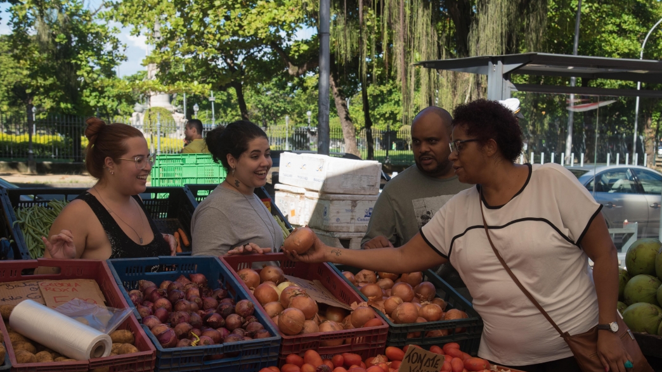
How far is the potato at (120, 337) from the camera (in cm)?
268.6
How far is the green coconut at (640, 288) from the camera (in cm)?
402.3
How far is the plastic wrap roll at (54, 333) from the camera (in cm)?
254.5
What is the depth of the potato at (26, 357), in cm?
241.4
